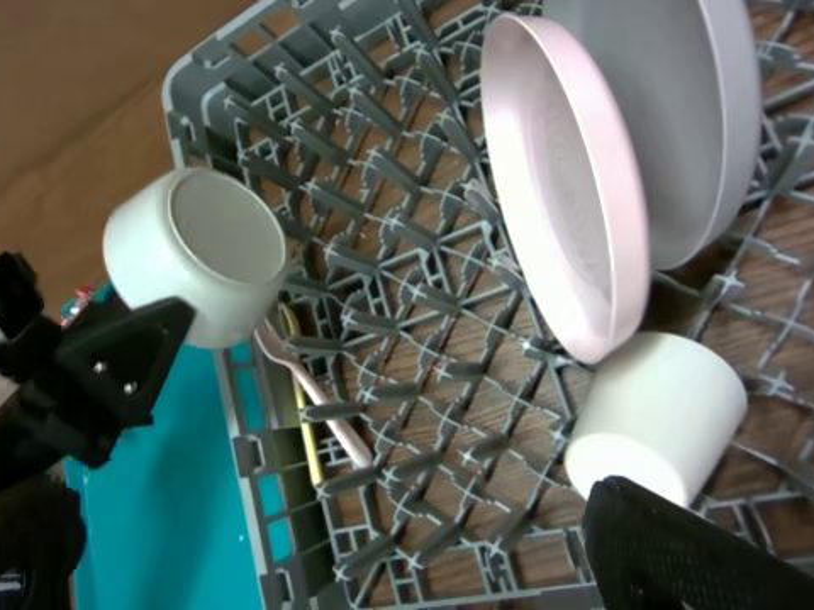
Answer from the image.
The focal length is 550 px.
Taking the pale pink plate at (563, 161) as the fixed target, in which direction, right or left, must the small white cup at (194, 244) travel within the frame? right
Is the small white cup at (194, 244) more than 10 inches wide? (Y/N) N
